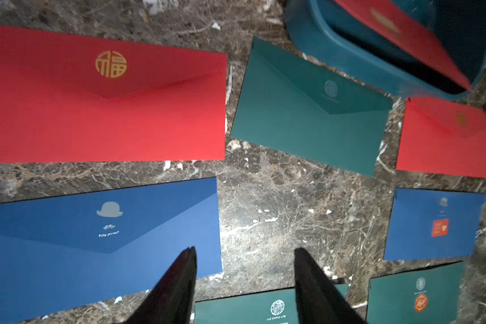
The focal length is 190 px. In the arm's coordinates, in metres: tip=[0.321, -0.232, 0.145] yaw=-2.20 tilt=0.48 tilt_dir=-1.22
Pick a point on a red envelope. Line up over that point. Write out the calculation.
Red envelope: at (73, 98)
Spot straight below the gripper: (209, 186)
Gap right in the image ≈ -0.126 m
Gap up in the image ≈ 0.089 m
Image right, in the arm's axes = (cos(yaw), sin(yaw)) = (cos(-2.20), sin(-2.20)) = (-0.589, -0.808)
Image up, in the arm's axes = (-sin(yaw), cos(yaw)) = (0.808, -0.589)
Move = gap right × image right + gap up × image up = -0.126 × (-0.589, -0.808) + 0.089 × (0.808, -0.589) = (0.146, 0.049) m
Goal = tip + move = (0.321, -0.232) + (0.146, 0.049) = (0.467, -0.183) m
Distance to move = √(0.146² + 0.049²) = 0.154 m
Lined up before moving (within 0.02 m)? 0.154 ≥ 0.02, so no
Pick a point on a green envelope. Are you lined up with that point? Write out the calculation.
Green envelope: at (307, 113)
Spot straight below the gripper: (209, 186)
Gap right in the image ≈ 0.125 m
Gap up in the image ≈ 0.081 m
Image right, in the arm's axes = (cos(yaw), sin(yaw)) = (cos(-2.20), sin(-2.20)) = (-0.589, -0.808)
Image up, in the arm's axes = (-sin(yaw), cos(yaw)) = (0.808, -0.589)
Move = gap right × image right + gap up × image up = 0.125 × (-0.589, -0.808) + 0.081 × (0.808, -0.589) = (-0.008, -0.149) m
Goal = tip + move = (0.321, -0.232) + (-0.008, -0.149) = (0.313, -0.381) m
Distance to move = √((-0.008)² + (-0.149)²) = 0.149 m
Lined up (within 0.02 m)? 0.149 ≥ 0.02, so no
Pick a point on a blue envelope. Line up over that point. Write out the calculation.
Blue envelope: at (66, 252)
Spot straight below the gripper: (209, 186)
Gap right in the image ≈ -0.141 m
Gap up in the image ≈ -0.052 m
Image right, in the arm's axes = (cos(yaw), sin(yaw)) = (cos(-2.20), sin(-2.20)) = (-0.589, -0.808)
Image up, in the arm's axes = (-sin(yaw), cos(yaw)) = (0.808, -0.589)
Move = gap right × image right + gap up × image up = -0.141 × (-0.589, -0.808) + (-0.052) × (0.808, -0.589) = (0.041, 0.145) m
Goal = tip + move = (0.321, -0.232) + (0.041, 0.145) = (0.362, -0.087) m
Distance to move = √(0.041² + 0.145²) = 0.151 m
Lined up before moving (within 0.02 m)? 0.151 ≥ 0.02, so no
